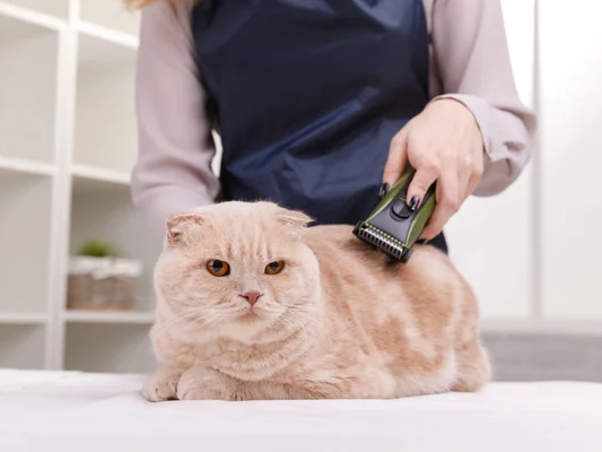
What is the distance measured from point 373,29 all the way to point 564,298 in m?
1.42

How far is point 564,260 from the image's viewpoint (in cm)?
235

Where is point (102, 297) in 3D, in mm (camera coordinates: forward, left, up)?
(2298, 527, -190)

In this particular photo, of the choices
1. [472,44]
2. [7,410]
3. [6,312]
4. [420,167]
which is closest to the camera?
[7,410]

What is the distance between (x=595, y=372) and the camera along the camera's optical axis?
2296 millimetres

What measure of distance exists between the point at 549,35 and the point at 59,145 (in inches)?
53.1

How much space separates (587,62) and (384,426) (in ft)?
6.41

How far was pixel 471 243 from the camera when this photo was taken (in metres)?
2.54

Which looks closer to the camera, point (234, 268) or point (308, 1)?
point (234, 268)

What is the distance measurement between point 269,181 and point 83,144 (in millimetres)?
1460

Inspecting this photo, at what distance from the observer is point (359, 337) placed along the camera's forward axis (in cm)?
90

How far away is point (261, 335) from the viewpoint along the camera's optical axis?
2.67 feet

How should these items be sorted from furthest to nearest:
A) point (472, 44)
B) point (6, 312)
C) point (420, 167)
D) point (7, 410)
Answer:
point (6, 312) → point (472, 44) → point (420, 167) → point (7, 410)

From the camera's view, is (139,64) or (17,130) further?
(17,130)

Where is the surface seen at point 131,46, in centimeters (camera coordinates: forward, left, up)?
(242, 47, 50)

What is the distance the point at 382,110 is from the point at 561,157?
1323 millimetres

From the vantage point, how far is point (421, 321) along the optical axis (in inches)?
38.5

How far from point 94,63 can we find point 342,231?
1.68 m

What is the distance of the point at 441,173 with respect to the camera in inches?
36.2

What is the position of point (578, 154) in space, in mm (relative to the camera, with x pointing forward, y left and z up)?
(2347, -756, 195)

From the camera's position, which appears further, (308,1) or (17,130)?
(17,130)

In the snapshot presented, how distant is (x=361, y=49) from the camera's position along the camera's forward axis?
3.83 ft

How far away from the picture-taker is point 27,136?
7.29ft
